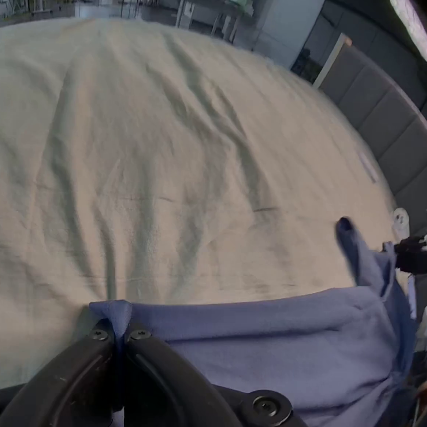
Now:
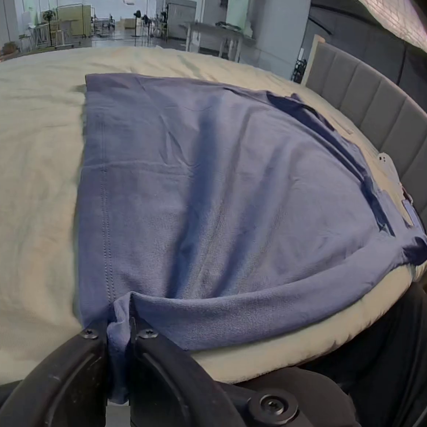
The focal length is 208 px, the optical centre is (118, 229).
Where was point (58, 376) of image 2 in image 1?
on the gripper
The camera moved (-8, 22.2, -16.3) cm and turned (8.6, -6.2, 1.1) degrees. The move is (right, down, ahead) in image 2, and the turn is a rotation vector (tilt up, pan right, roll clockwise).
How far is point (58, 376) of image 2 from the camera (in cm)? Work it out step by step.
Match in image 1: it moves with the camera, so can't triangulate
Estimated depth ≈ 5.6 cm
